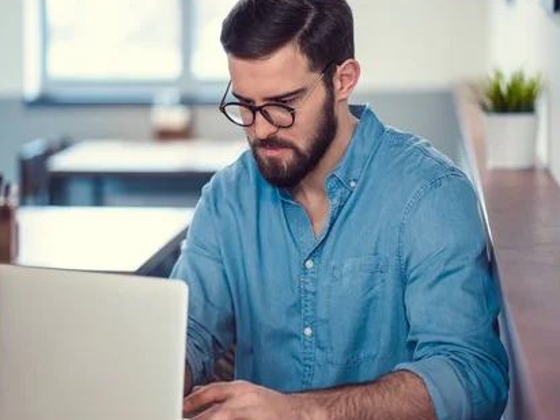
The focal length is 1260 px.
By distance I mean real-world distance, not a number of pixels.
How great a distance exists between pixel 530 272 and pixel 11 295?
78 cm

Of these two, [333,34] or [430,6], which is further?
[430,6]

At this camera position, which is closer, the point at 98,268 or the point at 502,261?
the point at 502,261

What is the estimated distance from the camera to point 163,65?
7977mm

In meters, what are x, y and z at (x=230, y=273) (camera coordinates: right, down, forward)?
(-0.09, 0.12, 2.31)

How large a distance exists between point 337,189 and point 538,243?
0.37 metres

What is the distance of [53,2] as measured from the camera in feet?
26.0

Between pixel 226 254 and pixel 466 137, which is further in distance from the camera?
pixel 466 137

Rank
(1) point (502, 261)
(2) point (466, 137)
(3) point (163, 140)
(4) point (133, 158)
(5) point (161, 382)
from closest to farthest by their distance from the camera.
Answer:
(5) point (161, 382)
(1) point (502, 261)
(2) point (466, 137)
(4) point (133, 158)
(3) point (163, 140)

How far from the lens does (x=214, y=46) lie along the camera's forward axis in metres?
7.91

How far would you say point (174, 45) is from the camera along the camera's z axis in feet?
26.0

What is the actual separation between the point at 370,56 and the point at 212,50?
101 centimetres

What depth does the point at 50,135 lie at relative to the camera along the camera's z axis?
781cm

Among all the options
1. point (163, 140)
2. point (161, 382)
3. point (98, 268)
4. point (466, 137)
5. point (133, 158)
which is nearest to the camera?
point (161, 382)

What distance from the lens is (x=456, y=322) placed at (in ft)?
6.57

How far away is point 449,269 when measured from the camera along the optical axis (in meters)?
2.07

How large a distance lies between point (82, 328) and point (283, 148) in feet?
1.91

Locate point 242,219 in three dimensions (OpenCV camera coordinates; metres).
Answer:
(-0.07, 0.02, 2.31)

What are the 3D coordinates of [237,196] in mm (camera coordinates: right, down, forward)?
(-79, -25, 2335)

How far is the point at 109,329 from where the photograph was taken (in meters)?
1.73

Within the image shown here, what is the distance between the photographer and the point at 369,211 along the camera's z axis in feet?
7.26

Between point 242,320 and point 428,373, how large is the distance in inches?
19.6

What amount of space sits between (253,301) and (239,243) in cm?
11
